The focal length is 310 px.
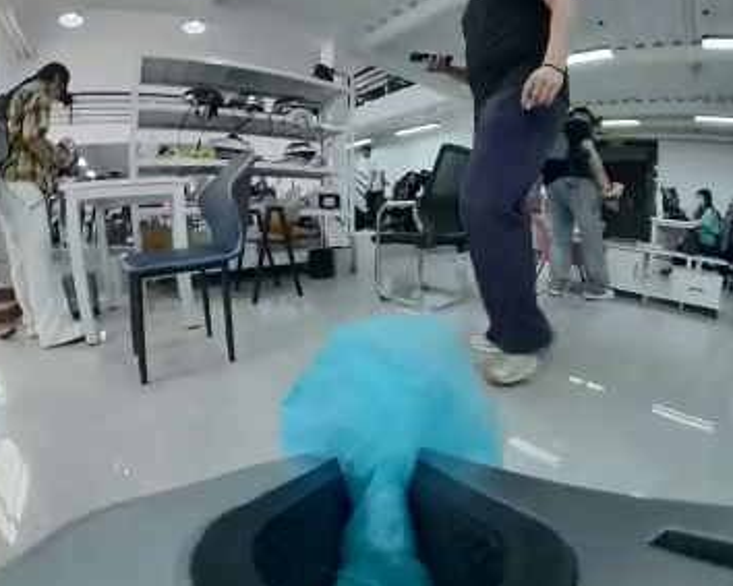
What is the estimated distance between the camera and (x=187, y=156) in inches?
84.36

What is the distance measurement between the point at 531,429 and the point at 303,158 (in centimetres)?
283.1

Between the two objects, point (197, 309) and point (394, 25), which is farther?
point (394, 25)

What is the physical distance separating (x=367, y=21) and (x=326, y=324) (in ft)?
12.010

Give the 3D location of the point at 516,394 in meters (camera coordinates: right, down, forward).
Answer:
(0.507, 0.346, 0.976)

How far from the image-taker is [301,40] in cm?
302.5

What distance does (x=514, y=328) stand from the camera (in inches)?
39.06

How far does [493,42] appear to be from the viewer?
33.50 inches

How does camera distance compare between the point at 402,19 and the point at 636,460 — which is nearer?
the point at 636,460

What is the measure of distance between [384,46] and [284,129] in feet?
6.606

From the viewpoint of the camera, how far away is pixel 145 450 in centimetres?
66.9

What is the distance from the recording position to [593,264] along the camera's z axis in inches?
84.21

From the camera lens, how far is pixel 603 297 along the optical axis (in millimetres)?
2173

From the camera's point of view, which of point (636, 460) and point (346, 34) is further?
point (346, 34)

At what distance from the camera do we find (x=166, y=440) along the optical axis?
720mm

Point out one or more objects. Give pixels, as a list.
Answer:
- blue wad (390, 406)

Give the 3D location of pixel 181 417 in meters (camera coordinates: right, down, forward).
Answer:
(-0.550, 0.369, 0.823)

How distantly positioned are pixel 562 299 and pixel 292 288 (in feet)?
6.914
